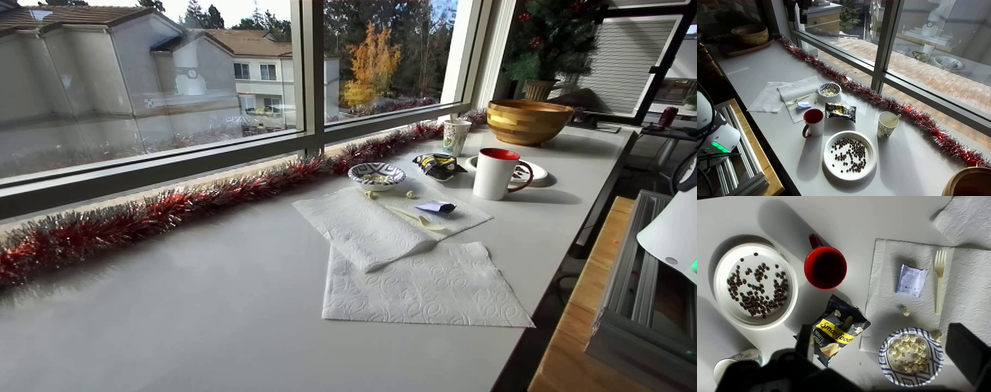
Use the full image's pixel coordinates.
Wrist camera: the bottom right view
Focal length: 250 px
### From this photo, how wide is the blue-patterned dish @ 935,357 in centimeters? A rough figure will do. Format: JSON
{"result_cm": 15}

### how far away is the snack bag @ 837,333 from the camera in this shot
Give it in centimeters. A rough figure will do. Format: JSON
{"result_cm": 58}

